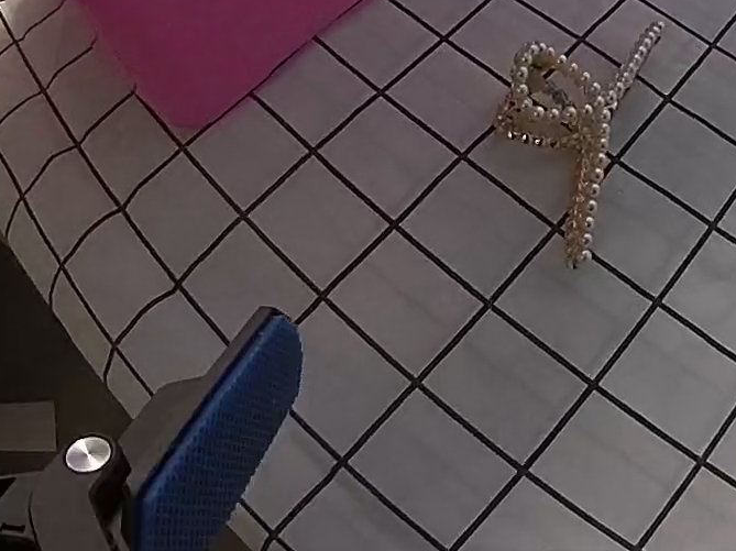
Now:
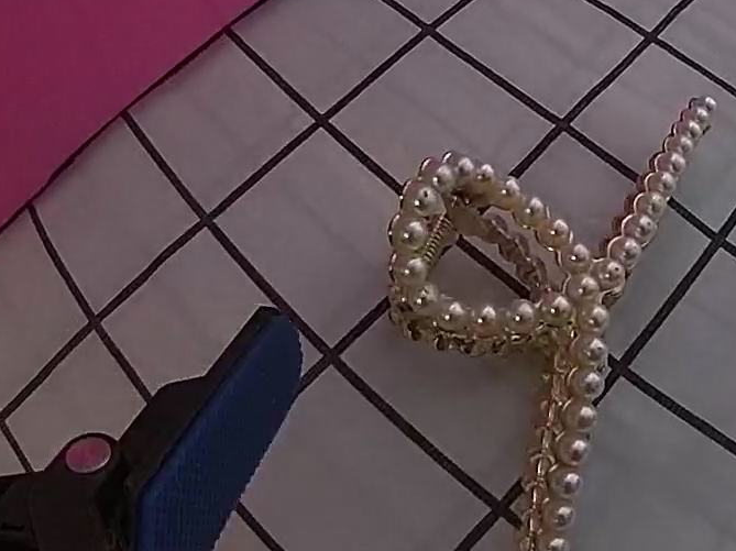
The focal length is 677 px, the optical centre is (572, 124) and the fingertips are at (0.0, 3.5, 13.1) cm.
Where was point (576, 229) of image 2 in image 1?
[598, 84]
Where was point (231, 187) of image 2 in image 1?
[393, 75]
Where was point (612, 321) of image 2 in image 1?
[610, 135]
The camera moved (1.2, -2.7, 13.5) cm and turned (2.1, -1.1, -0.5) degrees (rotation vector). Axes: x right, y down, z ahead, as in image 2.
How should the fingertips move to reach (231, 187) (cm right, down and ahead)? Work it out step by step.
Same point in image 1: (393, 75)
Lens distortion: too large to triangulate
Depth by eye ≈ 14.9 cm
Right of the camera ≈ -8.3 cm
Down from the camera ≈ 1.5 cm
Offset = (right, down, depth) − fingertips = (-8.3, 1.5, 14.9) − (0.0, 3.5, 13.1) = (-8.3, -2.0, 1.8) cm
Between the fingers? no
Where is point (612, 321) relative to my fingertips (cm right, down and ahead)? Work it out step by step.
Same point in image 1: (610, 135)
Lens distortion: small
Without the rotation = (610, 135) rotated by (-2.1, 1.1, 0.5) degrees = (623, 160)
Disparity in y = 160 − 321 = -161 px
Pixels from centre = 160 − 124 = 36 px
Depth = (focal length × move down − pixels from centre × move ahead) / disparity = (677 × (-2.7) − 36 × 13.5) / (-161) = (-1827.9 − 486) / (-161) = -2313.9 / (-161) = 14.4 cm
Right of the camera = (x − centre x) × depth / focal length = (612 − 572) × 14.4 / 677 = 0.9 cm
Down from the camera = (y − centre y) × depth / focal length = (321 − 124) × 14.4 / 677 = 4.2 cm
Offset = (right, down, depth) − fingertips = (0.9, 4.2, 14.4) − (0.0, 3.5, 13.1) = (0.9, 0.7, 1.3) cm
Between the fingers? maybe
